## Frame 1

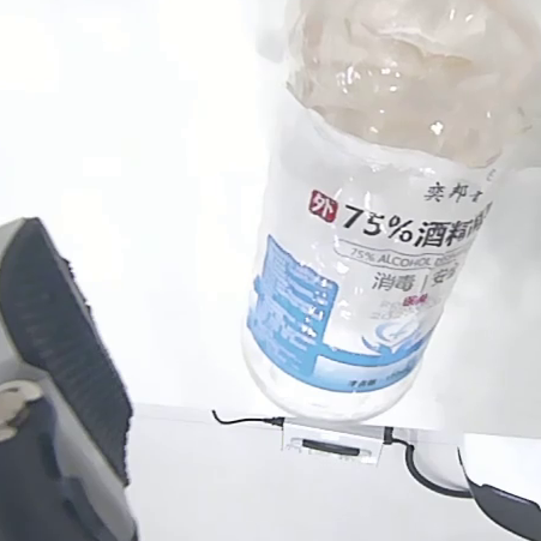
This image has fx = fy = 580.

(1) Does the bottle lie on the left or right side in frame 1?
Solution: right
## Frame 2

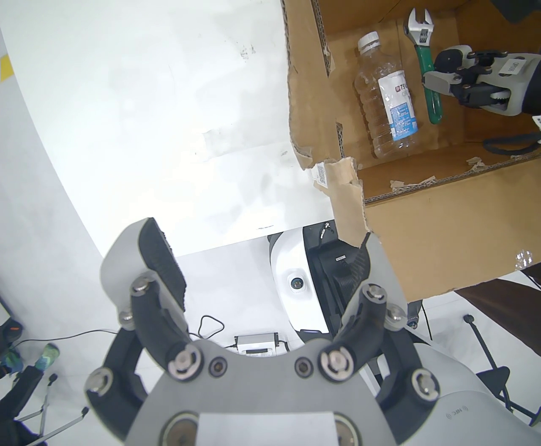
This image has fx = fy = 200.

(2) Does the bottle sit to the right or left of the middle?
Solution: right
